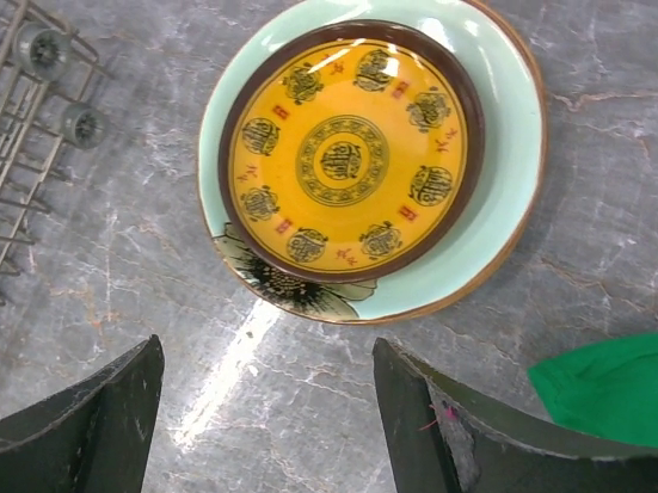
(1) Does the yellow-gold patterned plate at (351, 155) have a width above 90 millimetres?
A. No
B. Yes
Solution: B
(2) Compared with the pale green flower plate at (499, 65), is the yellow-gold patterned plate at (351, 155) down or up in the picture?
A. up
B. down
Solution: B
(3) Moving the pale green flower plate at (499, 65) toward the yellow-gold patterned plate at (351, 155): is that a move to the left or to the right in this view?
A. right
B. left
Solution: B
